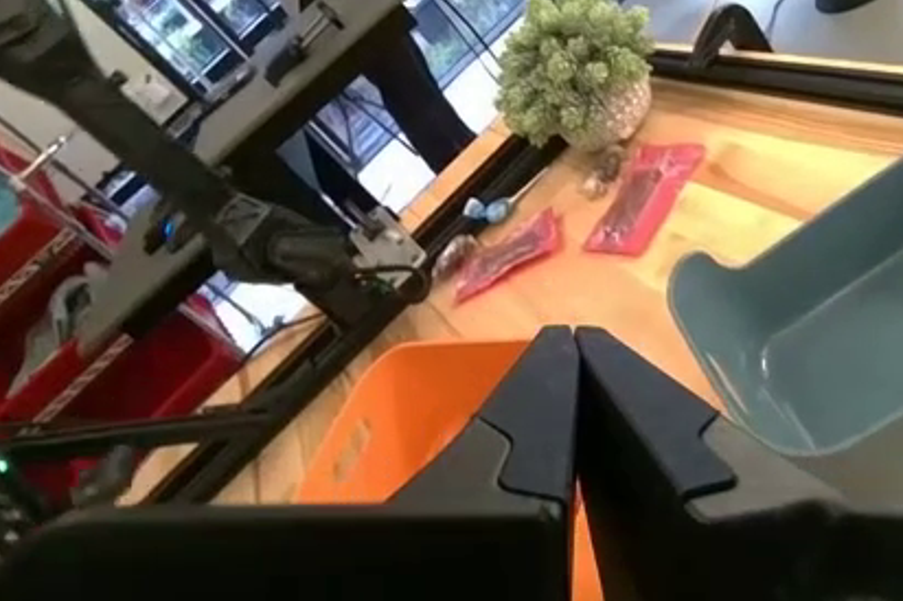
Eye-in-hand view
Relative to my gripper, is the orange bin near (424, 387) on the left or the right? Left
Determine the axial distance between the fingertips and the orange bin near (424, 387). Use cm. ~32.5 cm
